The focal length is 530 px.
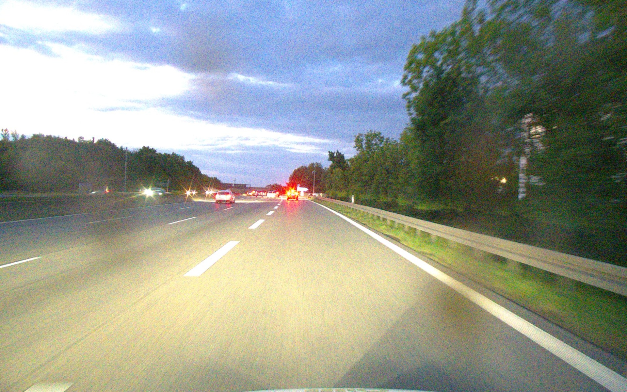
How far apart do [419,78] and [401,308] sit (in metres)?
21.8

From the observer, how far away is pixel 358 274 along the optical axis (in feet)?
32.3

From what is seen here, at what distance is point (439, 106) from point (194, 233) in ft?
41.0

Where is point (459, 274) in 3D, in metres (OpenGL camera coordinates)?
(2.64, -1.46, -9.84)

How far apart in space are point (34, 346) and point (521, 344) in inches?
192

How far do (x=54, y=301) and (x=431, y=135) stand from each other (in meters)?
20.2

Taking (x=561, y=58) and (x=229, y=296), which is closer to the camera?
(x=229, y=296)

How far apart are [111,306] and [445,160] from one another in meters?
19.9

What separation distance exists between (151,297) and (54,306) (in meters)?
1.23

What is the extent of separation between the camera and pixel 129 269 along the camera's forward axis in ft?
33.7

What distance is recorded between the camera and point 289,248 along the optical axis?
561 inches

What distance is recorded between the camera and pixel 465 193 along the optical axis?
1089 inches

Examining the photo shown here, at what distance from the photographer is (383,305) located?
717cm

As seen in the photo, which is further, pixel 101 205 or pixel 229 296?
pixel 101 205

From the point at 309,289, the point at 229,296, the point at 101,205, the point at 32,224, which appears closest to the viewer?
the point at 229,296

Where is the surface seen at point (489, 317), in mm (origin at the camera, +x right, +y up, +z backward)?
(2123, -1481, -6566)

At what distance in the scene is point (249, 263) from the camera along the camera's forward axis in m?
11.2

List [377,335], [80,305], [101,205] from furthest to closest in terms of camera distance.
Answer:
[101,205] > [80,305] > [377,335]

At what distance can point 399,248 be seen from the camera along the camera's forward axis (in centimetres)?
1452

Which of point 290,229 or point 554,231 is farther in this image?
point 290,229

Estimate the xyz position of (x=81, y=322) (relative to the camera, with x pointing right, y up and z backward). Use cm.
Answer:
(-277, -144, -615)

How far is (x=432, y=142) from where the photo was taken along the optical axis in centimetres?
2496

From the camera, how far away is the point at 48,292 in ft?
25.8
